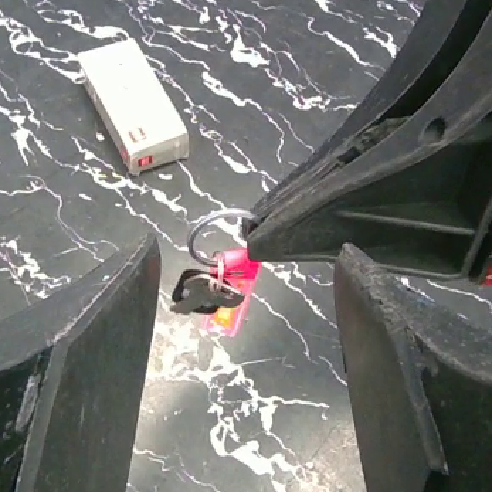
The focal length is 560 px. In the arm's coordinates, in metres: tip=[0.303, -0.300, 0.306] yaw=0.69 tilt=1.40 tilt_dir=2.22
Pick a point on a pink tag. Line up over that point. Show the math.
Pink tag: at (240, 271)
Spot straight below the gripper: (161, 413)
Error right in the picture ≈ 0.012 m
Error up in the picture ≈ 0.022 m
Picture right, in the arm's axes = (cos(yaw), sin(yaw)) = (cos(0.69), sin(0.69)) = (0.771, 0.637)
Picture up, in the arm's axes = (-sin(yaw), cos(yaw)) = (-0.637, 0.771)
Move = error right × picture right + error up × picture up = 0.012 × (0.771, 0.637) + 0.022 × (-0.637, 0.771) = (-0.005, 0.025) m
New position = tip + move = (0.303, -0.300) + (-0.005, 0.025) = (0.298, -0.275) m
Length of the move = √((-0.005)² + 0.025²) = 0.025 m
Lined up before the move (within 0.02 m)? 0.025 ≥ 0.02, so no
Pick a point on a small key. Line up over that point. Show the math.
Small key: at (199, 292)
Spot straight below the gripper: (161, 413)
Error right in the picture ≈ -0.002 m
Error up in the picture ≈ 0.018 m
Picture right, in the arm's axes = (cos(yaw), sin(yaw)) = (cos(0.69), sin(0.69)) = (0.771, 0.637)
Picture up, in the arm's axes = (-sin(yaw), cos(yaw)) = (-0.637, 0.771)
Move = error right × picture right + error up × picture up = -0.002 × (0.771, 0.637) + 0.018 × (-0.637, 0.771) = (-0.013, 0.013) m
New position = tip + move = (0.303, -0.300) + (-0.013, 0.013) = (0.290, -0.287) m
Length of the move = √((-0.013)² + 0.013²) = 0.018 m
Lined up before the move (within 0.02 m)? 0.018 < 0.02, so yes
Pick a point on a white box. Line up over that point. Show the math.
White box: at (139, 115)
Spot straight below the gripper: (161, 413)
Error right in the picture ≈ -0.040 m
Error up in the picture ≈ 0.225 m
Picture right, in the arm's axes = (cos(yaw), sin(yaw)) = (cos(0.69), sin(0.69)) = (0.771, 0.637)
Picture up, in the arm's axes = (-sin(yaw), cos(yaw)) = (-0.637, 0.771)
Move = error right × picture right + error up × picture up = -0.040 × (0.771, 0.637) + 0.225 × (-0.637, 0.771) = (-0.174, 0.148) m
New position = tip + move = (0.303, -0.300) + (-0.174, 0.148) = (0.129, -0.152) m
Length of the move = √((-0.174)² + 0.148²) = 0.228 m
Lined up before the move (within 0.02 m)? 0.228 ≥ 0.02, so no
